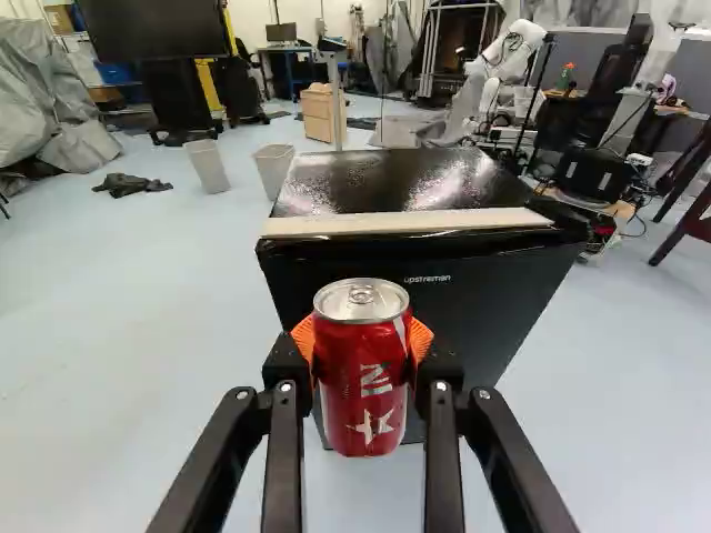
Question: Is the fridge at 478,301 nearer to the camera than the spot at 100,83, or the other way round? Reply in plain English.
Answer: Out of the spot at 100,83 and the fridge at 478,301, closest to the camera is the fridge at 478,301.

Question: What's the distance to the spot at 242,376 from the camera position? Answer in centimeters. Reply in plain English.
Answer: The distance between the lens and the spot at 242,376 is 106 centimeters.

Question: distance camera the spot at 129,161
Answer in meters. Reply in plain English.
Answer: The camera is separated from the spot at 129,161 by 3.17 meters.

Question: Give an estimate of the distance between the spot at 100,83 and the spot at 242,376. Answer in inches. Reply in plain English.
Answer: The Euclidean distance from the spot at 100,83 to the spot at 242,376 measures 215 inches.

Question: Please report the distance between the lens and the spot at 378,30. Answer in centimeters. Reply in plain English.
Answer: The z-distance from the camera to the spot at 378,30 is 614 centimeters.

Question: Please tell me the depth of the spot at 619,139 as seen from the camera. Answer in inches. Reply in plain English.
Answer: Seen from the camera, the spot at 619,139 lies at a depth of 57 inches.

